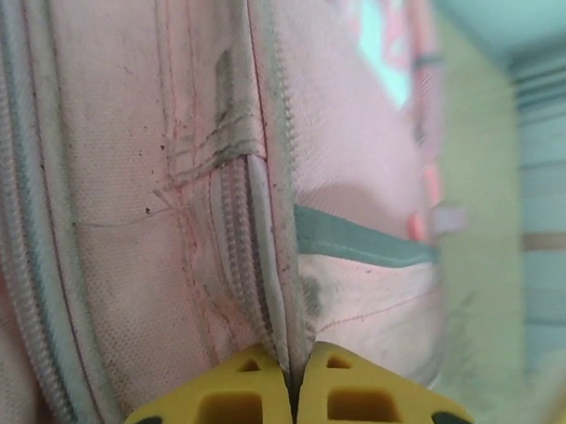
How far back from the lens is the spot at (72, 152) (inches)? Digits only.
4.0
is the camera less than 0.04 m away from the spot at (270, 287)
No
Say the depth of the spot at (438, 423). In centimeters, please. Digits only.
6.0
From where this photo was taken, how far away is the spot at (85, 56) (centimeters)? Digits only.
10.7
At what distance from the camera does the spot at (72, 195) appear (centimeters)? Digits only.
10.0
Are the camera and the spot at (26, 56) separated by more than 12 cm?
No
